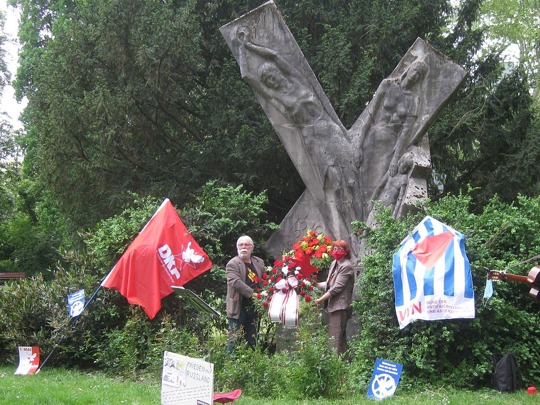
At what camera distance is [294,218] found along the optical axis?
9757mm

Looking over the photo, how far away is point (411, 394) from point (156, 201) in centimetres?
735

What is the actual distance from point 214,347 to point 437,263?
8.90 feet

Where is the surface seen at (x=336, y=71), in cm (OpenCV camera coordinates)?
(153, -302, 1224)

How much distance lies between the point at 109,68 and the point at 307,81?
5.78 meters

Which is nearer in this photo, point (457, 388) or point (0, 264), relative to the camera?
point (457, 388)

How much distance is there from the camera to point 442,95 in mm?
8730

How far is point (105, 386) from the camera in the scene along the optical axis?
6.52 m

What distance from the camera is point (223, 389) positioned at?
19.0 feet

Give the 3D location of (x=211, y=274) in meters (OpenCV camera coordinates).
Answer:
(-1.00, 1.22, 8.96)

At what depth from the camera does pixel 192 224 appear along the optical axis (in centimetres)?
931

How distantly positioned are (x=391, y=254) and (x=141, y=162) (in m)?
7.97

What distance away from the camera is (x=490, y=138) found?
13.3m

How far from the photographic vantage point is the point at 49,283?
31.7ft

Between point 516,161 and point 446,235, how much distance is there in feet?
25.9

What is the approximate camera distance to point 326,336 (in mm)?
6350

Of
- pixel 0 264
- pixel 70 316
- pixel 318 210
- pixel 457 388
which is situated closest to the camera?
pixel 457 388

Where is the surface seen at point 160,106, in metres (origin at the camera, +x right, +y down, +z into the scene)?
(-2.67, -2.33, 12.88)

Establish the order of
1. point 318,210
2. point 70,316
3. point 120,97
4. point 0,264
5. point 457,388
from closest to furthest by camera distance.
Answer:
point 457,388 < point 70,316 < point 318,210 < point 120,97 < point 0,264

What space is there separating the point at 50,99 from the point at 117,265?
656 cm

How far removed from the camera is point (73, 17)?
13.9 meters

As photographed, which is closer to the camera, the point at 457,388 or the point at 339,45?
the point at 457,388
